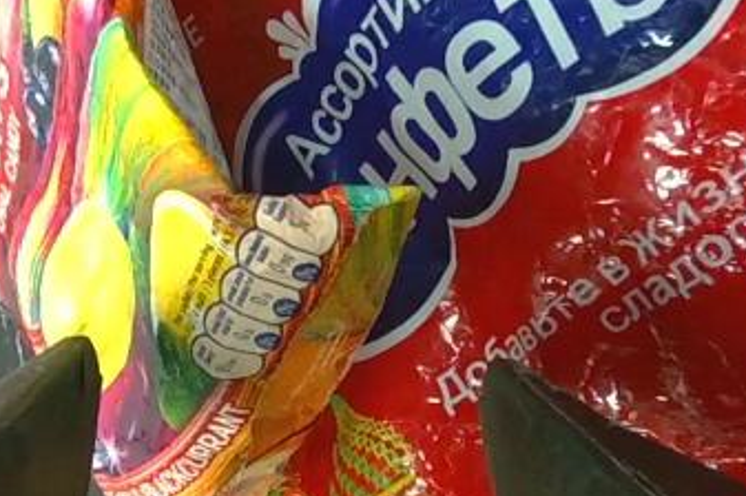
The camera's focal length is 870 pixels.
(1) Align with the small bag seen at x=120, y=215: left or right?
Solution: left
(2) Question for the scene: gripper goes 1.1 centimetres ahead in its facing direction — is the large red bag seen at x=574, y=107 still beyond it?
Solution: yep
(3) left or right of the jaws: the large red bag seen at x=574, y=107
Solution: right
